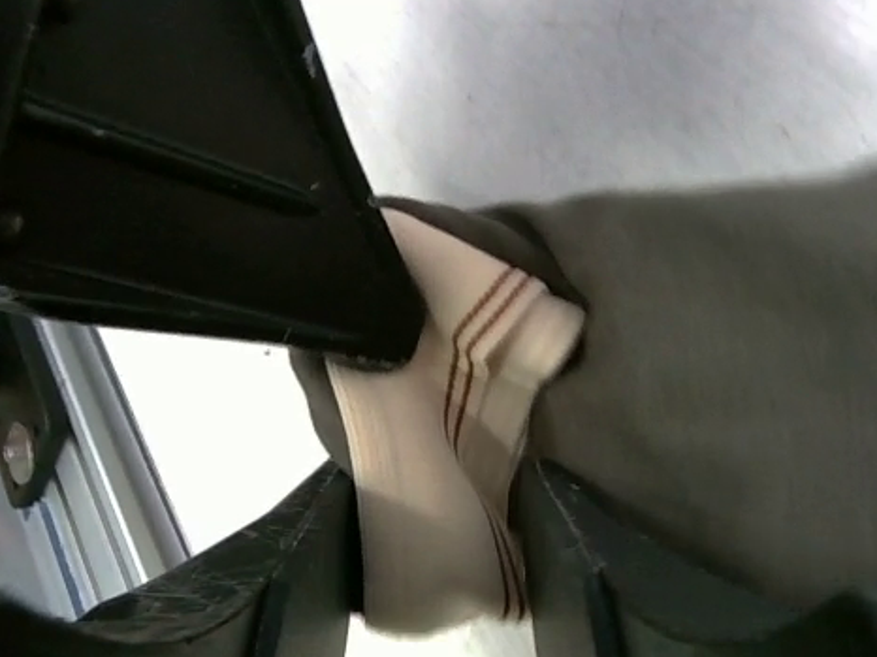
What distance separates the waistband from the camera? In inches, please. A rough figure will do. Leave out the unit.
6
